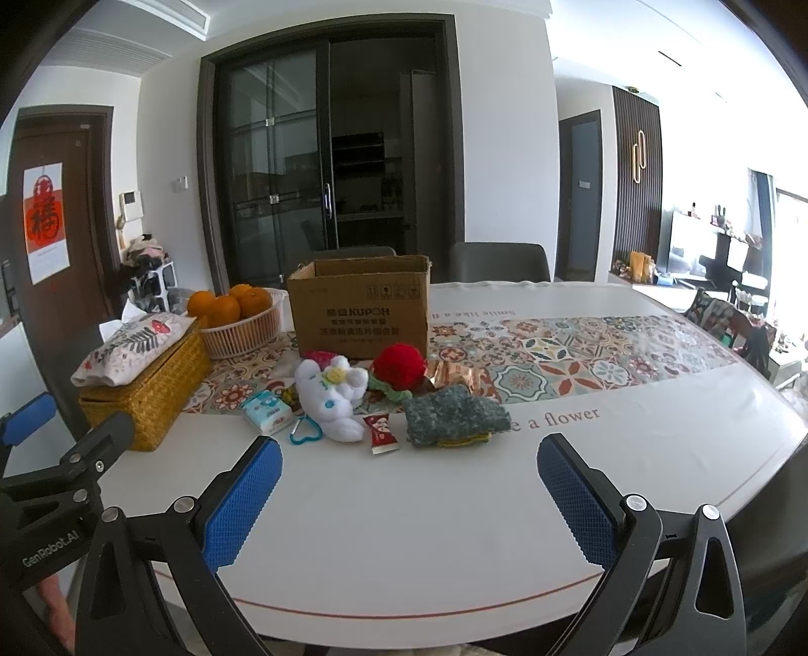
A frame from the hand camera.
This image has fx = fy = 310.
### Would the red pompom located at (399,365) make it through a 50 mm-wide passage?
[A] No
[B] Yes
[A]

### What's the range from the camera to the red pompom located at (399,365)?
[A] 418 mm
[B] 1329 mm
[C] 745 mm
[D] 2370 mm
[A]

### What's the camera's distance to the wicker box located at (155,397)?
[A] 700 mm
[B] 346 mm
[B]

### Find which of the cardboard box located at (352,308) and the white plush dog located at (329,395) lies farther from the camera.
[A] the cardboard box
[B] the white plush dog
[A]

